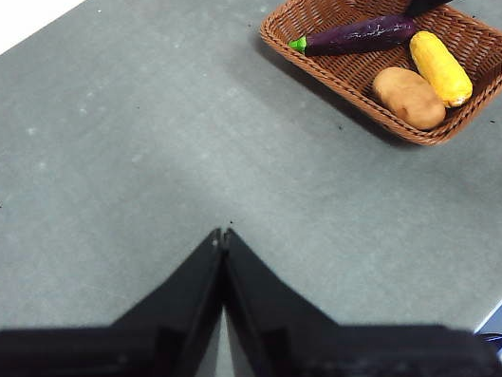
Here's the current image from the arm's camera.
Length of the potato near <401, 88> (longest side)? Use inches. 3.7
Tell me the width of the potato near <401, 88> in the real world. Use inches. 2.1
